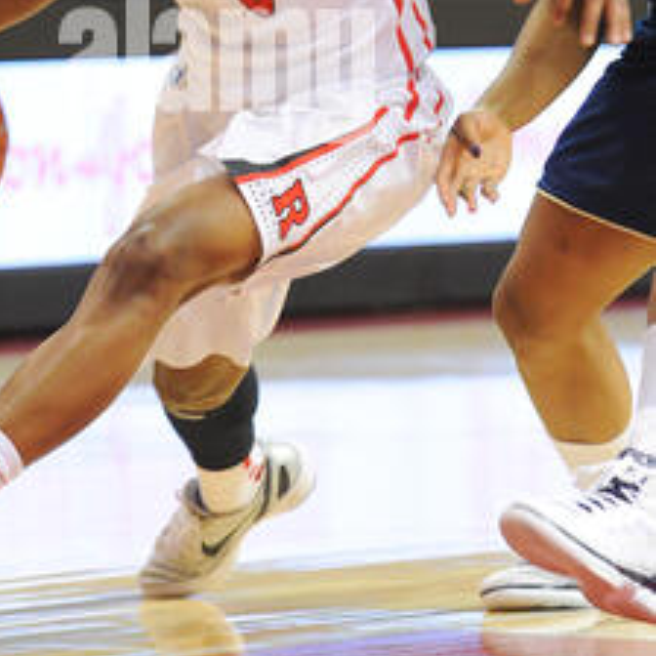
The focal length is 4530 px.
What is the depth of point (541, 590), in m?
8.63
